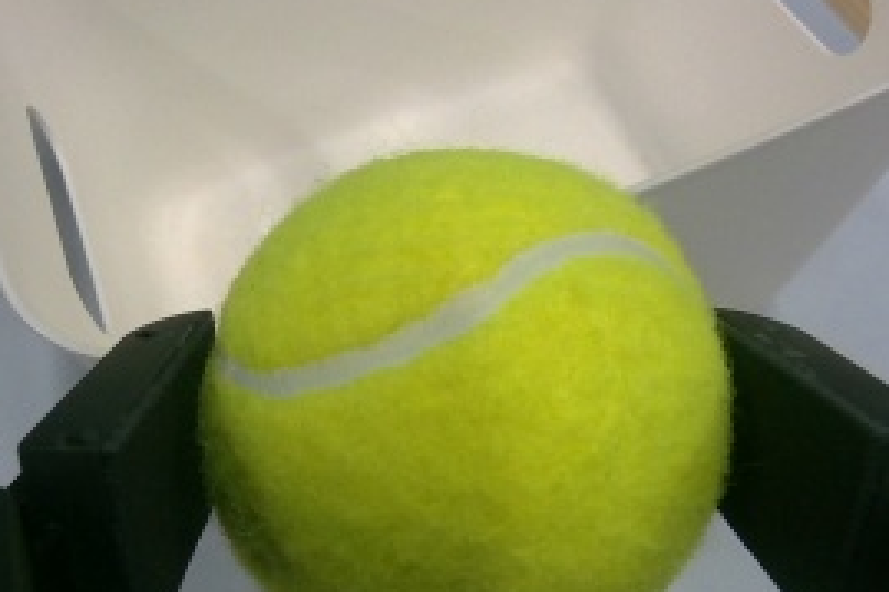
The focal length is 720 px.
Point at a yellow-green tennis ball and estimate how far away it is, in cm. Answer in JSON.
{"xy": [467, 398], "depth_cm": 7.2}
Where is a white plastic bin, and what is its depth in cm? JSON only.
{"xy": [170, 97], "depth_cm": 29.2}
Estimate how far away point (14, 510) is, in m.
0.069
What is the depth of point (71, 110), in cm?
25.3
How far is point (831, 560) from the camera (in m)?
0.077
